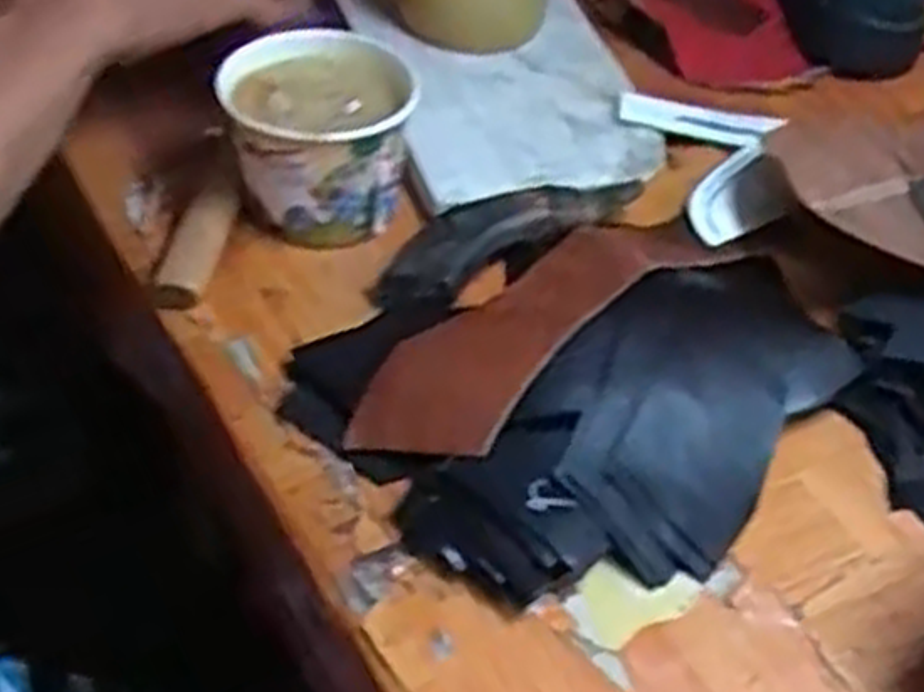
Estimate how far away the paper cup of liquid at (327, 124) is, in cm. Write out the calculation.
Endpoints: (314, 28), (314, 248)
True size ≈ 11.4 cm
Apparent size = 248 − 28 = 220 px
Focal length ≈ 1250 px
Distance from the camera = focal length × true size / apparent size = 1250 × 11.4 / 220 = 64.8 cm
